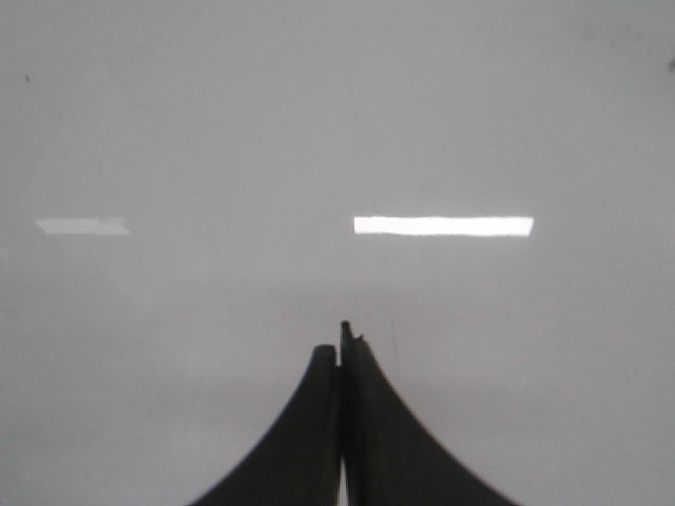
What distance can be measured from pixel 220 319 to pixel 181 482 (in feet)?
0.360

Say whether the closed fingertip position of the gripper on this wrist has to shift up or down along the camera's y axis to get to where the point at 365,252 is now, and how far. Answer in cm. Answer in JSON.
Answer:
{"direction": "up", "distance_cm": 2.4}

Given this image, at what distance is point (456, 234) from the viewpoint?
0.324m

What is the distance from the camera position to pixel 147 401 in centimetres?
34.9

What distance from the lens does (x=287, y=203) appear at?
0.339 metres

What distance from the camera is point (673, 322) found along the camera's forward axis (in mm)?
305

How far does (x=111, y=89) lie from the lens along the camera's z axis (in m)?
0.359

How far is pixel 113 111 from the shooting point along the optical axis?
0.359 meters

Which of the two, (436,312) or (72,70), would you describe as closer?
(436,312)

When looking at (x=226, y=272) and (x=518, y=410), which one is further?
(x=226, y=272)

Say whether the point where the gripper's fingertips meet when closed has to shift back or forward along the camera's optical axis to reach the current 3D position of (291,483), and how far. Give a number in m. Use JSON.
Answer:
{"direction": "back", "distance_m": 0.051}

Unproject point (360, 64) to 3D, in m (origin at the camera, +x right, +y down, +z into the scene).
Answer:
(0.017, -0.113, 0.335)

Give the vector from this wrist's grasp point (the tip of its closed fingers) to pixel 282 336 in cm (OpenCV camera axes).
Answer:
(-3.7, 3.0, 22.1)

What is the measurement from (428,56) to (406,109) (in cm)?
3.5

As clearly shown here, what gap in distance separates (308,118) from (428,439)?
0.286m

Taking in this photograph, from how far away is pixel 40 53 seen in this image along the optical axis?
36.7 cm

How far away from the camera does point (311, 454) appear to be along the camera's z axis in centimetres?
7.3

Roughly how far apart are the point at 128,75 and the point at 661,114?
0.340 m

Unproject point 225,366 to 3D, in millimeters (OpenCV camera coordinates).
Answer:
(-72, 82, 342)

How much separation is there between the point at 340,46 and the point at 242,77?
0.068 m

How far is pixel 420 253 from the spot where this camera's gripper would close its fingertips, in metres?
0.218

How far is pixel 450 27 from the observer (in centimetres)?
32.8

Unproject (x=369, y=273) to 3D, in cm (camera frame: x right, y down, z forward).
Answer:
(2.3, 2.1, 33.0)

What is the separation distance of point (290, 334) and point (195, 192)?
11.4 centimetres
